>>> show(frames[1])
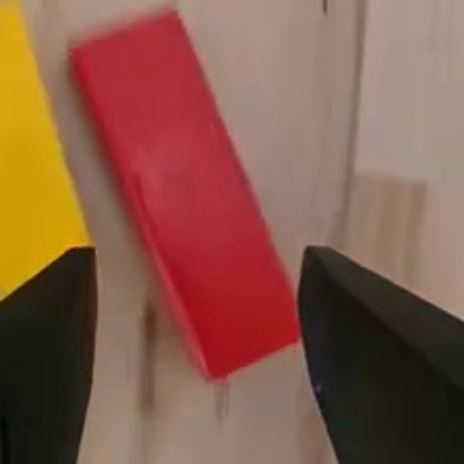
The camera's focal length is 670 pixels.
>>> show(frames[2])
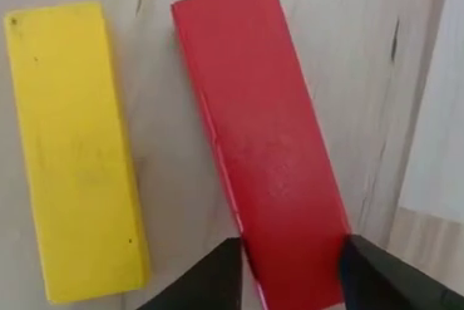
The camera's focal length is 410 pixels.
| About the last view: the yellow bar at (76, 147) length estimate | 7 cm |
